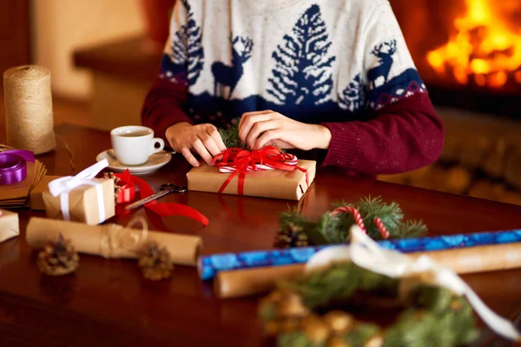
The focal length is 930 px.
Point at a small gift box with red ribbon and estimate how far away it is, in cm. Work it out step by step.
Position in the image: (254, 174)
Opposite edges: (187, 174), (314, 174)
Size in the image = 314 - 187 = 127 px
True size ≈ 24.8 cm
Distance from the camera = focal length · true size / size in the image = 930 · 24.8 / 127 = 181.6 cm
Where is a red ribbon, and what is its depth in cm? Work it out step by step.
Position in the image: (161, 205)
Opposite edges: (114, 175), (206, 225)
Size in the image = √((206 - 114)² + (225 - 175)²) = 105 px
True size ≈ 19.0 cm
Distance from the camera = focal length · true size / size in the image = 930 · 19.0 / 105 = 168.3 cm
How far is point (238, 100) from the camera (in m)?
2.26
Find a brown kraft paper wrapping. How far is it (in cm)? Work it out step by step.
Position in the image: (111, 239)
Opposite edges: (28, 229), (200, 250)
Size in the image = √((200 - 28)² + (250 - 229)²) = 173 px
True size ≈ 28.7 cm
Distance from the camera = focal length · true size / size in the image = 930 · 28.7 / 173 = 154.3 cm
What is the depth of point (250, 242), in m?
1.60
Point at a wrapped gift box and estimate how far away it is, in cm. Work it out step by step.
Position in the image: (255, 181)
Opposite edges: (187, 180), (312, 182)
Size in the image = √((312 - 187)² + (182 - 180)²) = 125 px
True size ≈ 23.8 cm
Distance from the camera = focal length · true size / size in the image = 930 · 23.8 / 125 = 177.1 cm
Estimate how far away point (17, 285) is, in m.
1.47
